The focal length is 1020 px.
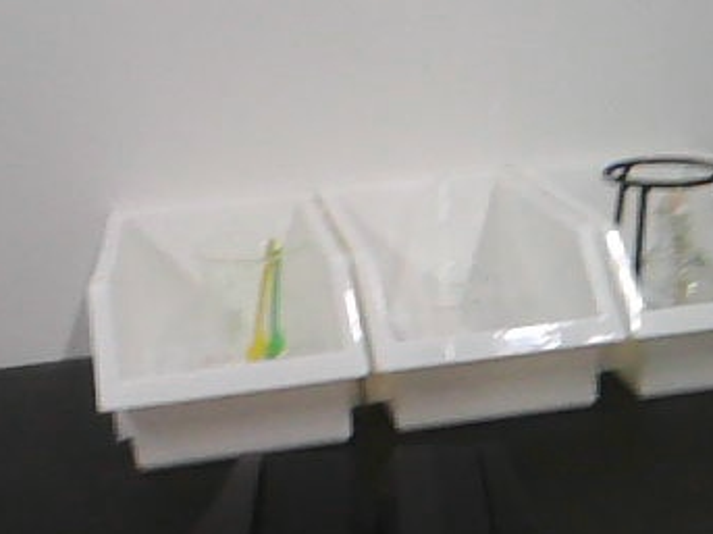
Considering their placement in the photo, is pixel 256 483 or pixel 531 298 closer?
pixel 256 483

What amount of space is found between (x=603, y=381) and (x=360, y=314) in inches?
7.14

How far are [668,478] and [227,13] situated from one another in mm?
440

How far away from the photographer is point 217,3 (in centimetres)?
74.3

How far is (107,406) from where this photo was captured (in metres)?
0.57

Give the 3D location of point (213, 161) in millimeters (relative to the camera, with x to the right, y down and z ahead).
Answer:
(-108, -80, 775)

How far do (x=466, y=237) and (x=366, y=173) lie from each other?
0.09 m

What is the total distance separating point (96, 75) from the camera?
0.74 meters

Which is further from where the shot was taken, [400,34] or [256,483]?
[400,34]

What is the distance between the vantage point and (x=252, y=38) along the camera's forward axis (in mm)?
754

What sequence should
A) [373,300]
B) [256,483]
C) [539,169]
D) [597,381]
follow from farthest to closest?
1. [539,169]
2. [597,381]
3. [373,300]
4. [256,483]

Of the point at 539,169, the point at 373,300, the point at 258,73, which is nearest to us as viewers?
the point at 373,300

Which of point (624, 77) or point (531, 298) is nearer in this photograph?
point (531, 298)

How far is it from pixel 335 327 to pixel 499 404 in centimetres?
11.4

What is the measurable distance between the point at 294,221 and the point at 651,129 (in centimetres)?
30.0

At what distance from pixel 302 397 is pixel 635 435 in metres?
0.20

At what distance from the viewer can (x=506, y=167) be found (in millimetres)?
816

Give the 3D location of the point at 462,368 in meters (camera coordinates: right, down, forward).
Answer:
(0.064, 0.062, 0.617)

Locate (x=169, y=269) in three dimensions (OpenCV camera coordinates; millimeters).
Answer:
(-141, 2, 774)

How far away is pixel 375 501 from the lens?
0.10 meters

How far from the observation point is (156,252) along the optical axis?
2.525ft

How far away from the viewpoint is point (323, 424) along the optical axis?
0.62 m

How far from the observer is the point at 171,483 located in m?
0.59
